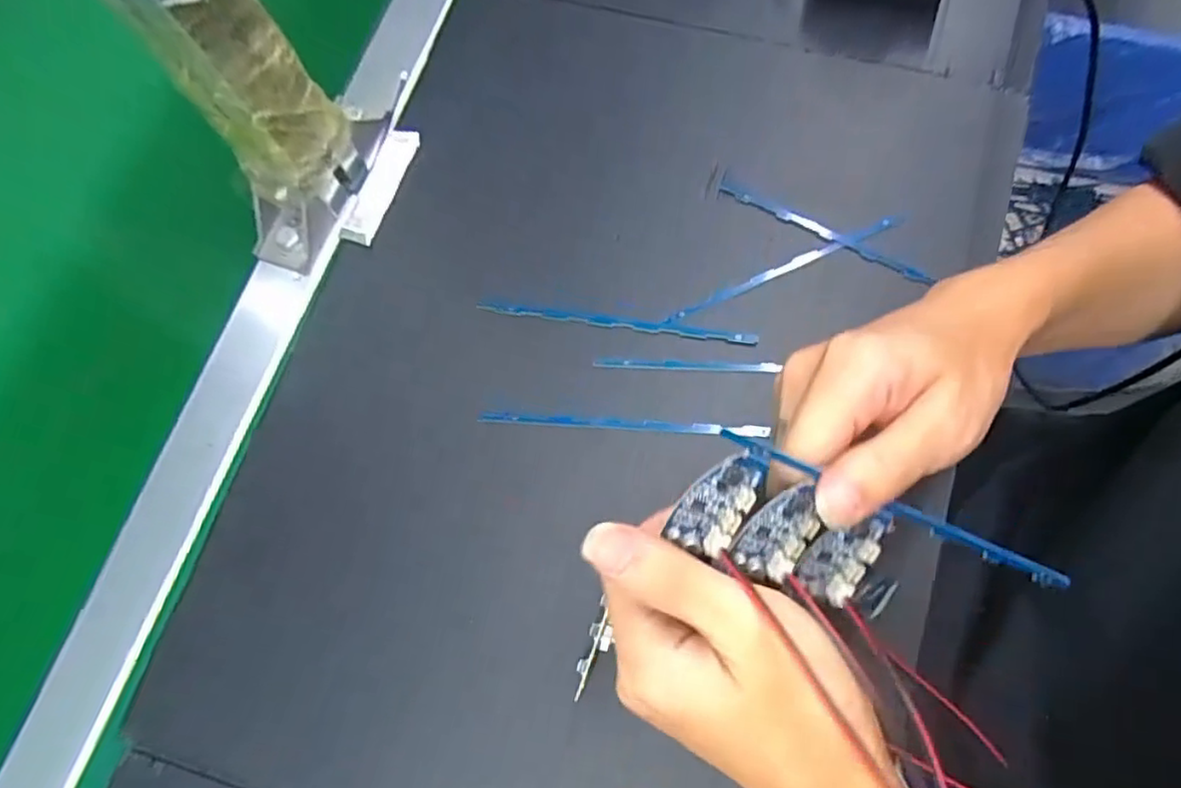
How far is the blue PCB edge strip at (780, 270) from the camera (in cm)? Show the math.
Opposite edges: (666, 318), (896, 224)
True size ≈ 13.9 cm
Size in the image = √((896 - 666)² + (318 - 224)²) = 248 px
Focal length ≈ 660 px
Depth = focal length × true size / size in the image = 660 × 13.9 / 248 = 37.0 cm
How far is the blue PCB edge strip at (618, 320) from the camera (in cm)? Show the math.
Opposite edges: (481, 303), (758, 340)
True size ≈ 15.6 cm
Size in the image = √((758 - 481)² + (340 - 303)²) = 279 px
Depth = focal length × true size / size in the image = 660 × 15.6 / 279 = 36.9 cm
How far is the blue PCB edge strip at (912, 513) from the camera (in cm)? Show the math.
Opposite edges: (719, 431), (1069, 586)
True size ≈ 13.5 cm
Size in the image = √((1069 - 719)² + (586 - 431)²) = 383 px
Depth = focal length × true size / size in the image = 660 × 13.5 / 383 = 23.3 cm
